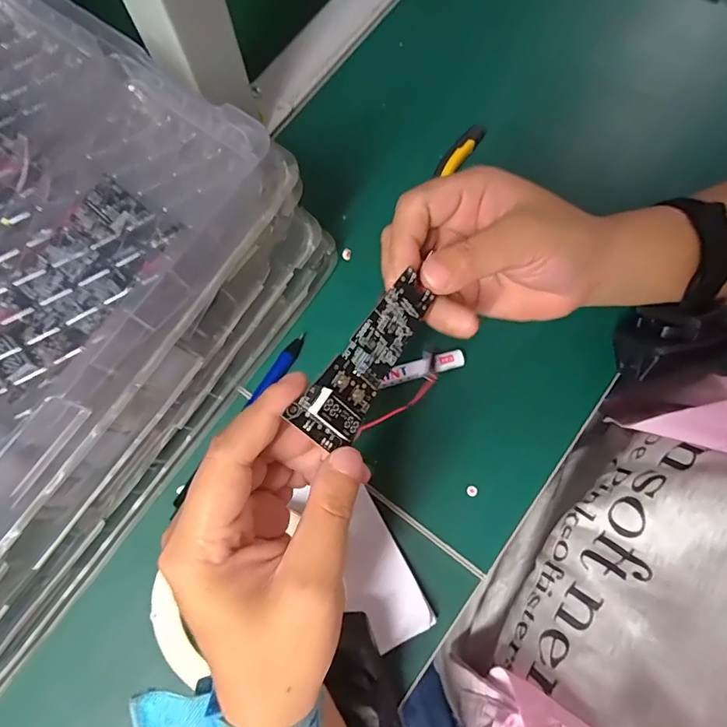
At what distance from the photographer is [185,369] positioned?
0.837ft

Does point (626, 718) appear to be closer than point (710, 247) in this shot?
Yes

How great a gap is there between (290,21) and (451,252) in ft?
1.951

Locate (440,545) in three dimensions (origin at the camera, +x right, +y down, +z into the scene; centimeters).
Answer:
(4.7, 11.1, 30.2)

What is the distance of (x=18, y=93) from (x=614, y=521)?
38.8cm

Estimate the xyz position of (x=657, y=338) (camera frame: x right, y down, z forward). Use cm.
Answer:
(17.1, -1.4, 28.6)

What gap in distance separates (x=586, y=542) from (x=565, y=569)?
19 mm

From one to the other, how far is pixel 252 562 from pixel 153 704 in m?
0.094

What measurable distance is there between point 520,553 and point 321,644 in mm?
226

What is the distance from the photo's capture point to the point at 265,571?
6.82 inches

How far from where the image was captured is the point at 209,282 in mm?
234

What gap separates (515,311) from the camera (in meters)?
0.260

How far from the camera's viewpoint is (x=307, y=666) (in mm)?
170

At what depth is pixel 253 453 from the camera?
0.171 meters

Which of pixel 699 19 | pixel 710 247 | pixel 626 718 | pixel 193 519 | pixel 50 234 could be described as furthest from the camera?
pixel 699 19

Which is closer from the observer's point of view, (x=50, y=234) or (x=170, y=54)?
(x=50, y=234)

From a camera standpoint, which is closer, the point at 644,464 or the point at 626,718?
the point at 626,718

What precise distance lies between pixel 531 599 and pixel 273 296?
0.752ft

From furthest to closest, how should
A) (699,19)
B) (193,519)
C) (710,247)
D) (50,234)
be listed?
(699,19) > (710,247) > (50,234) > (193,519)

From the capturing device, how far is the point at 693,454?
253mm

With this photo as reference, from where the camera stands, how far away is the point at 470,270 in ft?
0.697

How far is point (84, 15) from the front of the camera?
0.776 ft

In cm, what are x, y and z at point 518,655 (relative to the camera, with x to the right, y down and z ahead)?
(8.3, 15.6, 26.4)
